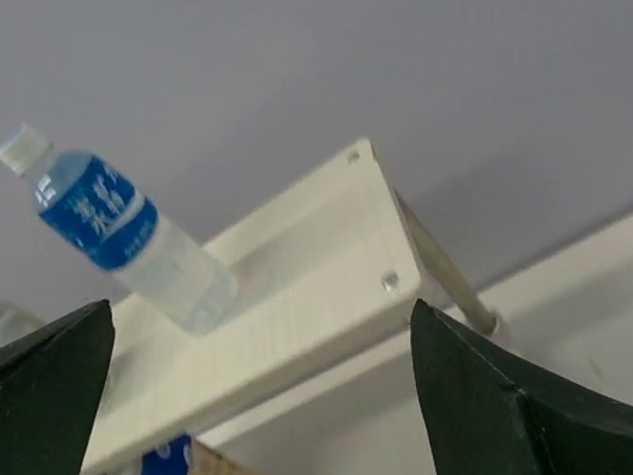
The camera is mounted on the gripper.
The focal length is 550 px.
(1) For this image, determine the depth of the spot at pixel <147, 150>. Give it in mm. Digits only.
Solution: 592
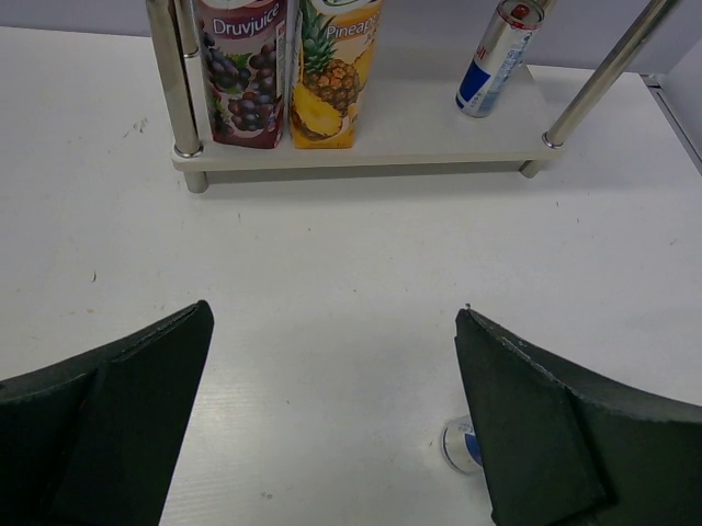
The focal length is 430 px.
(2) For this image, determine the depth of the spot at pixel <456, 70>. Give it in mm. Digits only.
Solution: 593
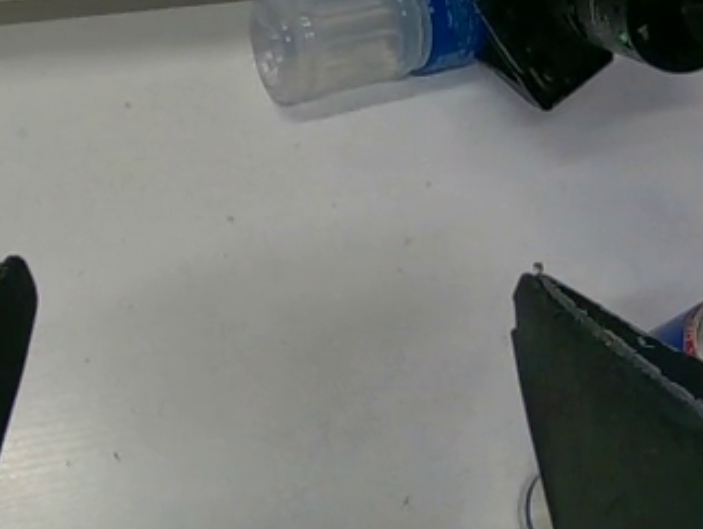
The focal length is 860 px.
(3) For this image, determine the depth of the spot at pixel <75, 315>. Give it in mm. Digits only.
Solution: 444
